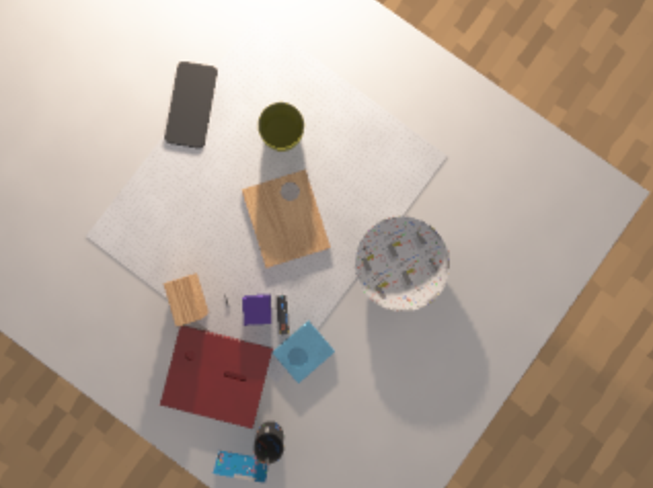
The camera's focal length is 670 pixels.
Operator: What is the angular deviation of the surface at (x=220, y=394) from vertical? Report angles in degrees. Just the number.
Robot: 90
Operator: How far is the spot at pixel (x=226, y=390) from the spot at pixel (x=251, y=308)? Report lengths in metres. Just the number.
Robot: 0.148
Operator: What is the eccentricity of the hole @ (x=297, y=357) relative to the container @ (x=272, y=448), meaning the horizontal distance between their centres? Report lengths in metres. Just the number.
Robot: 0.138
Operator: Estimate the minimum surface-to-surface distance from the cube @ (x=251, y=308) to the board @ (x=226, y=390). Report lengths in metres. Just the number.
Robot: 0.030
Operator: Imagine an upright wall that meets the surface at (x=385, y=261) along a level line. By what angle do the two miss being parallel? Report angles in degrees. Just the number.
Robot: 88
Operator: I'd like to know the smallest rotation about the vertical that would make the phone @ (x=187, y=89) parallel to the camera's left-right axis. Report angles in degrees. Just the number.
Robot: 81
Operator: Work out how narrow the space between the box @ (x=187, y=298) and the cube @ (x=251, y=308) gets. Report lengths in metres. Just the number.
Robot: 0.061
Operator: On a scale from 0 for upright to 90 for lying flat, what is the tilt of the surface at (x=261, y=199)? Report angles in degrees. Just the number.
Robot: 89
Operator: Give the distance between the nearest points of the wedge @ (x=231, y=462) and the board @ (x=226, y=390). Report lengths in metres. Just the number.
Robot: 0.049
